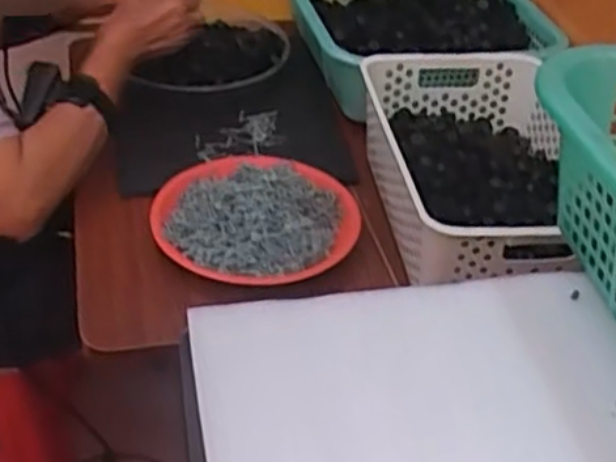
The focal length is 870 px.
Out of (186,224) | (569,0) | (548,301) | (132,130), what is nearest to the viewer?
(548,301)

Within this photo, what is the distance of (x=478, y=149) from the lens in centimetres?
85.8

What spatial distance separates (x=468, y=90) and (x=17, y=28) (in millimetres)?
596

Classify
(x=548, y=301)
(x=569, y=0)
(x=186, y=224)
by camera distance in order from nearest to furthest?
(x=548, y=301) < (x=186, y=224) < (x=569, y=0)

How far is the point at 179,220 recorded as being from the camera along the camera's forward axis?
31.96 inches

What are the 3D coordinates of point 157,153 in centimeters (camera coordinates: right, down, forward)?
(-17.1, -8.8, 99.6)

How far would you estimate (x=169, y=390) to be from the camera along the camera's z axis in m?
1.375

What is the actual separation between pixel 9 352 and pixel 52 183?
0.862 ft

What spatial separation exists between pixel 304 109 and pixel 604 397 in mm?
653

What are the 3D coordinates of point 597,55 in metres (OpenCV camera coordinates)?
(0.165, -0.100, 0.493)

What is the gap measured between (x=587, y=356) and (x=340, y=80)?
23.80 inches

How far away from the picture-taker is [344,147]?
98.9 centimetres

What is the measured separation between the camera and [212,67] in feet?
3.355

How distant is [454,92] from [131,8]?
0.366 meters

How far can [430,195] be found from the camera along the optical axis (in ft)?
2.675

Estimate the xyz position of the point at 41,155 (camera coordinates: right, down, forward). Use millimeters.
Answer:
(-255, -73, 839)

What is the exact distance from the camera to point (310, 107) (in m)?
1.013

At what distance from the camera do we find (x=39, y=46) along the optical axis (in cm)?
116.0

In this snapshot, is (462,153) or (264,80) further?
(264,80)

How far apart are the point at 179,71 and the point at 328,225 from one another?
28.1 centimetres

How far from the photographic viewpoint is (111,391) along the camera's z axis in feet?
4.484

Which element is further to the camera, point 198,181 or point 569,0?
point 569,0

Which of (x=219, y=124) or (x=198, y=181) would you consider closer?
(x=198, y=181)
